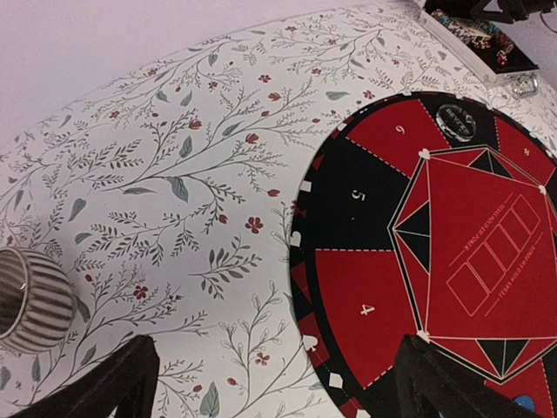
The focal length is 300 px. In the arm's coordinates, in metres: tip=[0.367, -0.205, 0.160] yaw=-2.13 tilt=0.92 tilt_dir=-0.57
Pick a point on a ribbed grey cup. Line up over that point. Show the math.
Ribbed grey cup: at (36, 292)
Going straight down, the gripper lands at: (274, 350)
Offset right in the image ≈ -0.194 m
Offset up in the image ≈ 0.022 m
Image right, in the arm's axes = (cos(yaw), sin(yaw)) = (cos(-2.13), sin(-2.13)) = (-0.531, -0.848)
Image up, in the arm's axes = (-sin(yaw), cos(yaw)) = (0.848, -0.531)
Move = offset right × image right + offset up × image up = -0.194 × (-0.531, -0.848) + 0.022 × (0.848, -0.531) = (0.122, 0.153) m
Target = tip + move = (0.367, -0.205) + (0.122, 0.153) = (0.489, -0.052) m
Distance to move = √(0.122² + 0.153²) = 0.196 m
Already lined up (within 0.02 m)? 0.196 ≥ 0.02, so no
